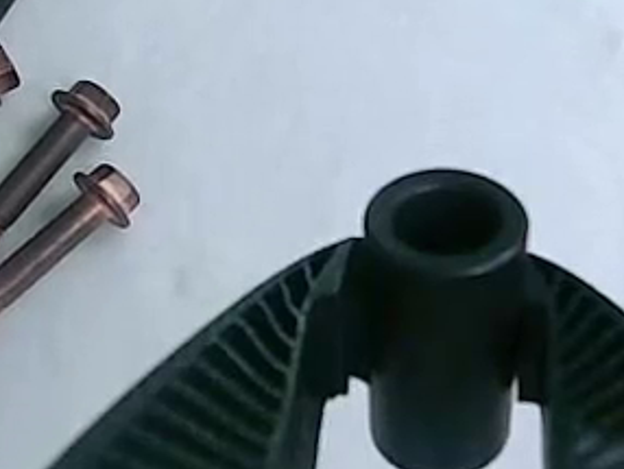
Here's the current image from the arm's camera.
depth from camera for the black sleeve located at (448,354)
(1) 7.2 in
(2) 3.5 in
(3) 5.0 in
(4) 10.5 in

3

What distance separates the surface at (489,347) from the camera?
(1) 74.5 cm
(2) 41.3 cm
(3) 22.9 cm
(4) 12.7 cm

4

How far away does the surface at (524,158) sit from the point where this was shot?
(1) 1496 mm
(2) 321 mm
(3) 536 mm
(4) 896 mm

2

